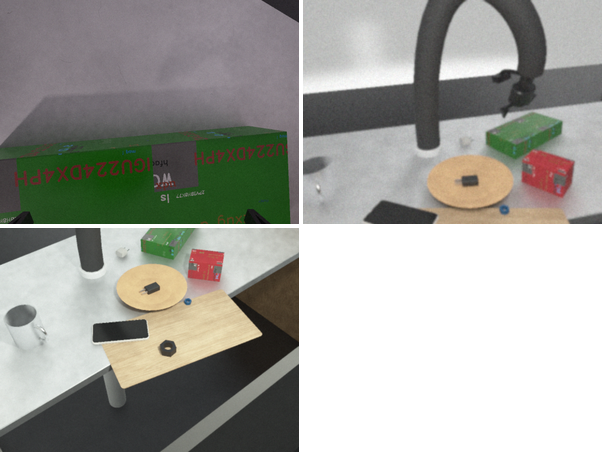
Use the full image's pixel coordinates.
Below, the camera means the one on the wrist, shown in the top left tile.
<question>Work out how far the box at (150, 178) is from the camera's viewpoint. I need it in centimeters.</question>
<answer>approx. 14.4 cm</answer>
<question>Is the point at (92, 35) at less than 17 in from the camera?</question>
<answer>yep</answer>
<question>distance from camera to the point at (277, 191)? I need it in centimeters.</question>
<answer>approx. 16.1 cm</answer>
